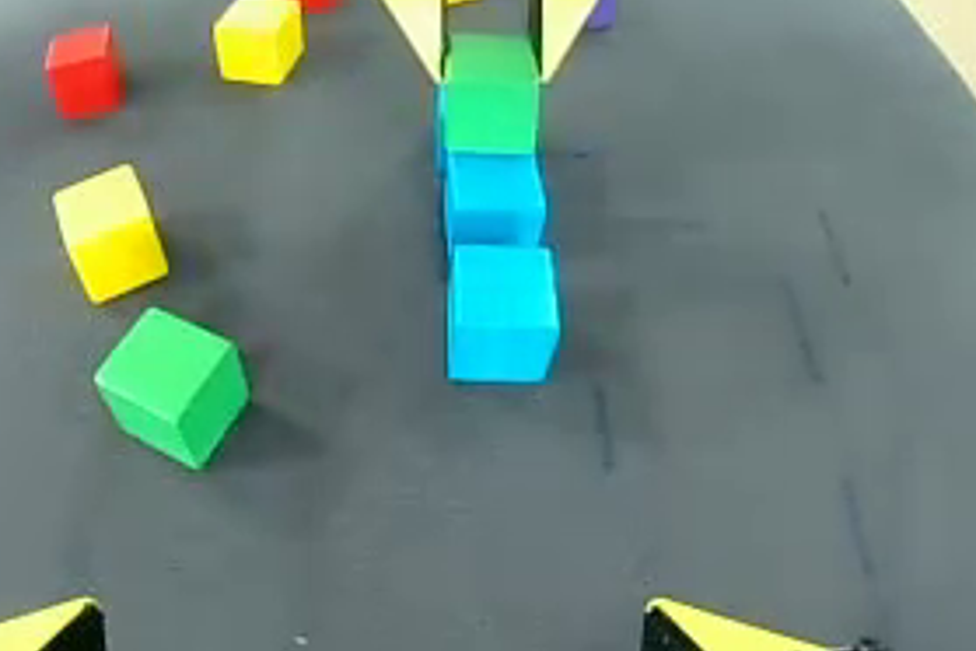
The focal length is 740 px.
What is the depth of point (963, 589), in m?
0.18
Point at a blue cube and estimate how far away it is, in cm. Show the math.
Pixel: (498, 288)
Edges: (503, 246), (503, 383)
Apparent size = 383 - 246 = 137 px
Physical size ≈ 4.1 cm
Depth = focal length * physical size / apparent size = 740 * 4.1 / 137 = 22.1 cm
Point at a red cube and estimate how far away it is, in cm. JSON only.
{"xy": [78, 64], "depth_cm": 28.6}
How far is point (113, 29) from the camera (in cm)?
35.5
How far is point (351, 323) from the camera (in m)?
0.24
